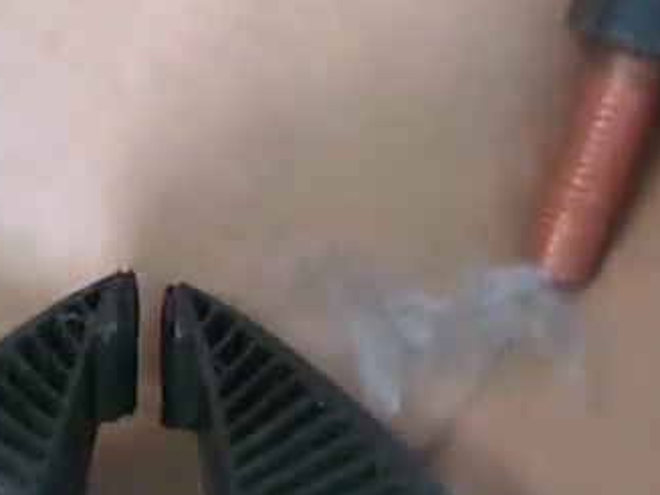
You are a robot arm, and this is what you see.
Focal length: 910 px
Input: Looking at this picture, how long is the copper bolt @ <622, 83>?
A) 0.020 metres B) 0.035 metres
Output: B)
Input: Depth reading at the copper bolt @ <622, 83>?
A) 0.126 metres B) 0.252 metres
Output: A)
